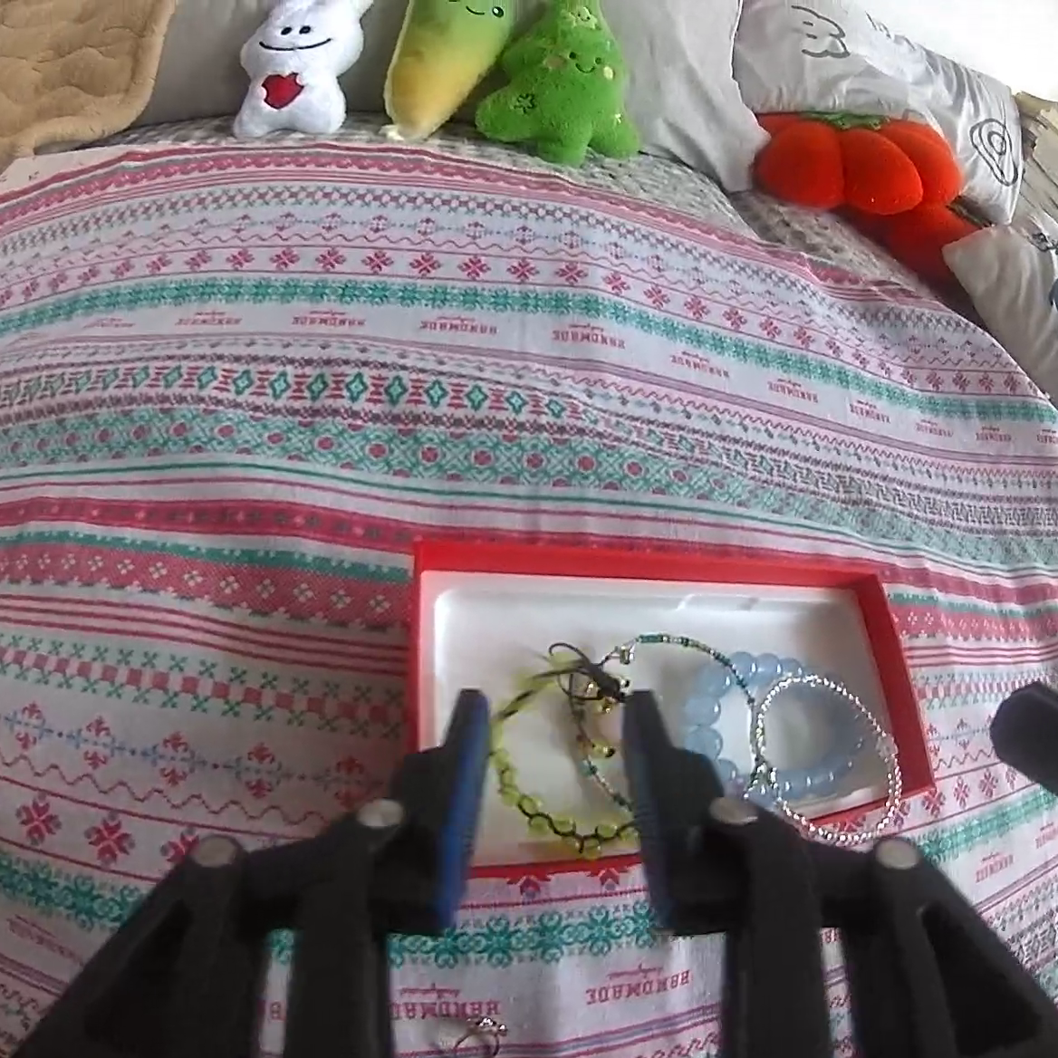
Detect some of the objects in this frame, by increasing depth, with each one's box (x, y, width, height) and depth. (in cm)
- silver ring: [744, 675, 158, 172]; 15.7 cm
- red and white box: [410, 542, 524, 322]; 16.9 cm
- blue bead bracelet: [682, 651, 185, 152]; 17.1 cm
- red plush toy: [754, 114, 224, 170]; 48.4 cm

